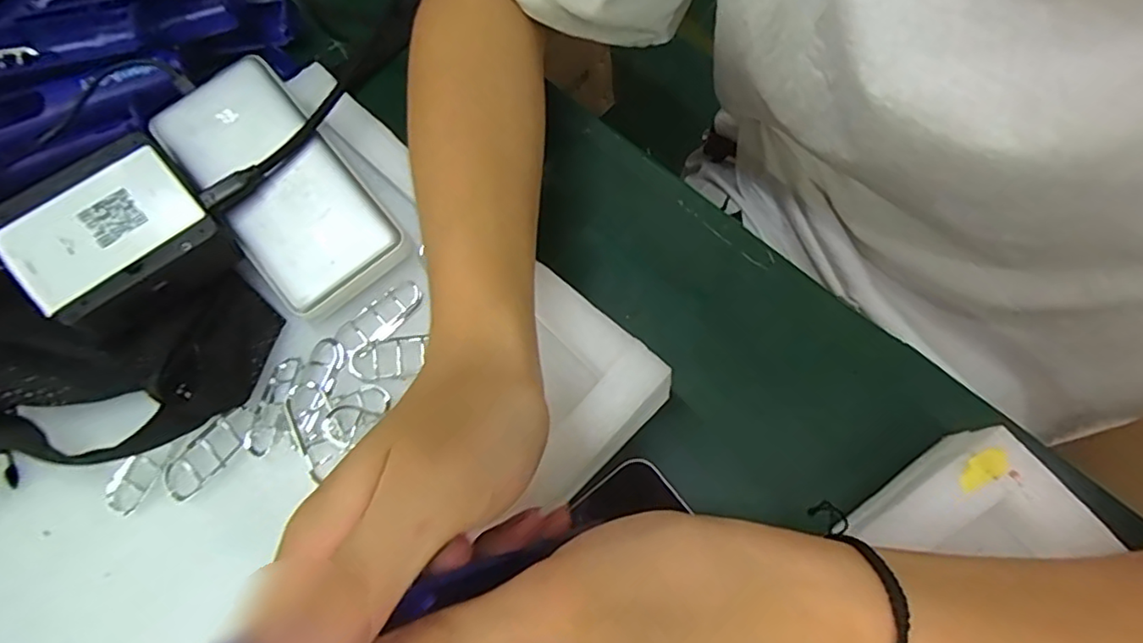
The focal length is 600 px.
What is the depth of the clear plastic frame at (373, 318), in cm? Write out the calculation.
Opposite edges: (345, 349), (419, 286)
True size ≈ 5.3 cm
Apparent size = √((419 - 345)² + (349 - 286)²) = 97 px
Distance = focal length · true size / apparent size = 600 · 5.3 / 97 = 32.8 cm
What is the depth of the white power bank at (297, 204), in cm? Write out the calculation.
Opposite edges: (196, 88), (359, 292)
True size ≈ 13.9 cm
Apparent size = √((359 - 196)² + (292 - 88)²) = 261 px
Distance = focal length · true size / apparent size = 600 · 13.9 / 261 = 32.0 cm
